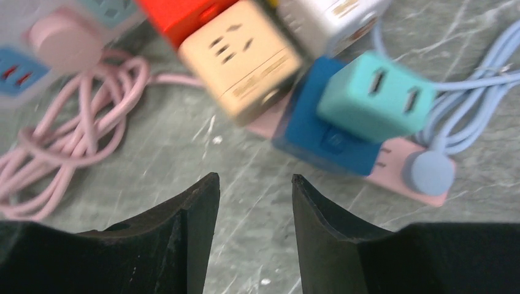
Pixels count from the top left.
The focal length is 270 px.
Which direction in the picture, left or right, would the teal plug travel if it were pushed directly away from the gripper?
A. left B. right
B

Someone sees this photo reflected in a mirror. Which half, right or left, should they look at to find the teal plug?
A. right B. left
B

